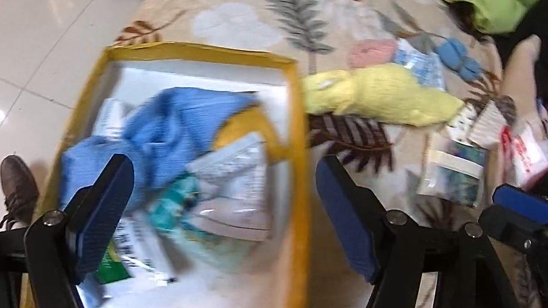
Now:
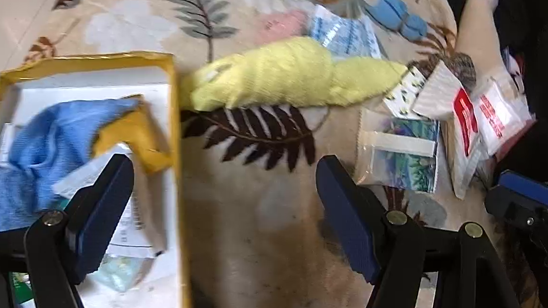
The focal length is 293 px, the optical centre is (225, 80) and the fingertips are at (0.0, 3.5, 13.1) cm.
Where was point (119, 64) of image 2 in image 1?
[240, 61]
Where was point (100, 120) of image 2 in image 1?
[229, 109]
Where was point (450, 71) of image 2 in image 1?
[497, 109]
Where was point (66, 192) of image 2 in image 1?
[201, 172]
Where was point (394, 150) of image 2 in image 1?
[452, 168]
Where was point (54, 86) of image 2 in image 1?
[162, 70]
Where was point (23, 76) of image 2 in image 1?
[134, 55]
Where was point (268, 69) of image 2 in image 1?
[375, 86]
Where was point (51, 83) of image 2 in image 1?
[159, 67]
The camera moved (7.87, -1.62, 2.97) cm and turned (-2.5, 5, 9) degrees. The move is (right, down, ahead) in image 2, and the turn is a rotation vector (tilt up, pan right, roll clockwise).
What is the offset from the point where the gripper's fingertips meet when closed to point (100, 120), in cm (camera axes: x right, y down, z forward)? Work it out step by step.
In image 1: (229, 109)
Lens distortion: too large to triangulate
Depth by eye ≈ 20.2 cm
Right of the camera ≈ -9.2 cm
Down from the camera ≈ 3.0 cm
From the fingertips = (right, down, depth) − fingertips = (-9.2, 3.0, 20.2) − (0.0, 3.5, 13.1) = (-9.2, -0.5, 7.1) cm
Would closing now pinch that exact spot? no
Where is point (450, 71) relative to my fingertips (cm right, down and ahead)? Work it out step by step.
In image 1: (497, 109)
Lens distortion: too large to triangulate
Depth by eye ≈ 23.9 cm
Right of the camera ≈ 23.4 cm
Down from the camera ≈ -1.0 cm
From the fingertips = (right, down, depth) − fingertips = (23.4, -1.0, 23.9) − (0.0, 3.5, 13.1) = (23.4, -4.5, 10.8) cm
Would closing now pinch that exact spot? no
